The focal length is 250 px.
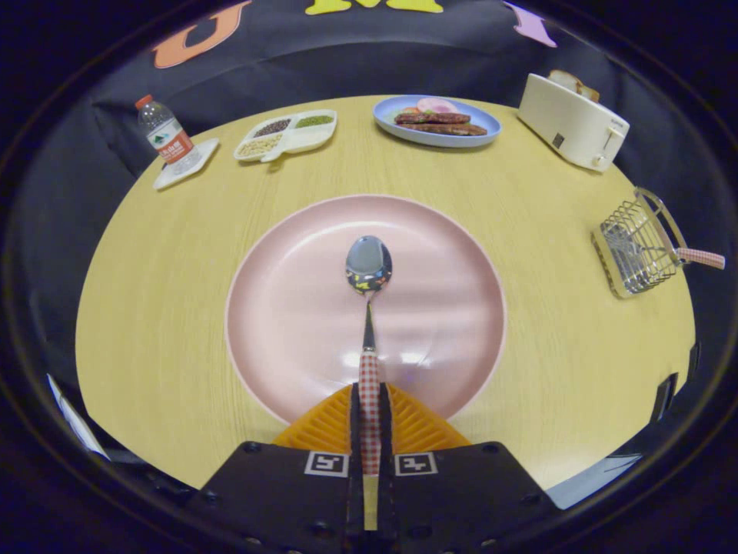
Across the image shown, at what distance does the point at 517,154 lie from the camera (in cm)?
28.5

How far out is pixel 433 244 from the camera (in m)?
0.201

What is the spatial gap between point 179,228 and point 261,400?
10.93 inches

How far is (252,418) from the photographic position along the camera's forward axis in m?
0.153

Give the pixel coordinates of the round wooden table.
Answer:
(147,293)

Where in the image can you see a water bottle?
[165,135]

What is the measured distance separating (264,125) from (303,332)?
0.432 meters

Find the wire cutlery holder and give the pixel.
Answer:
[636,245]

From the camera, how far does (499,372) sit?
6.37 inches

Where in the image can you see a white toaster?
(570, 120)

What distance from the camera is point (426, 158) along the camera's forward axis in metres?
0.280

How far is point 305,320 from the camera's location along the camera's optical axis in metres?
0.182

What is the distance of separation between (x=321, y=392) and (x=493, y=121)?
0.484m

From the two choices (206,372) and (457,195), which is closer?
(206,372)

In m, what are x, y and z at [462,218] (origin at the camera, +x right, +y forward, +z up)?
(0.094, 0.232, 0.069)

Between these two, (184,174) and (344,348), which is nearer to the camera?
(344,348)

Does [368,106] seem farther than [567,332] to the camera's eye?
Yes

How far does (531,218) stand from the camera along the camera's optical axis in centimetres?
22.7

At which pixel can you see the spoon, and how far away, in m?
(368,266), 0.185 m

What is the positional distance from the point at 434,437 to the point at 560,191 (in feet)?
1.176

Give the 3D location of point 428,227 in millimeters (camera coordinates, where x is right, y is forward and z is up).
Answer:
(50, 201, 48)

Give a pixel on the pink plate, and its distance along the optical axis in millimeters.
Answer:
(278,308), 186 millimeters

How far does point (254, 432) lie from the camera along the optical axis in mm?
147
